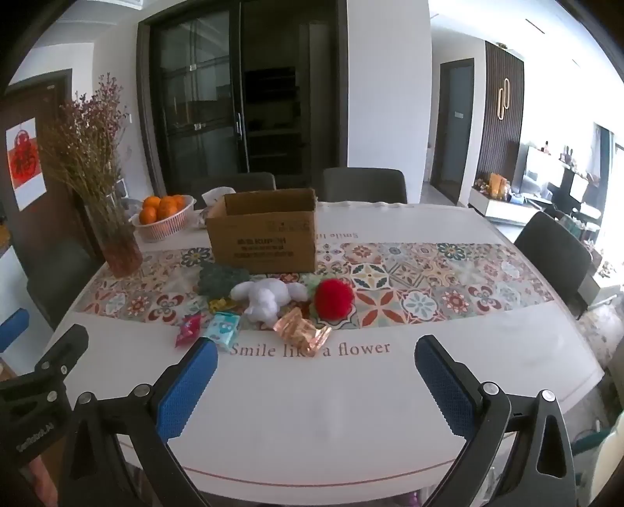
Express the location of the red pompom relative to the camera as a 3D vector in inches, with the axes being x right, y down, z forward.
(1.3, 1.9, 16.3)

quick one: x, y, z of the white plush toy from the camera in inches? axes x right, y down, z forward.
(-3.2, 1.8, 15.8)

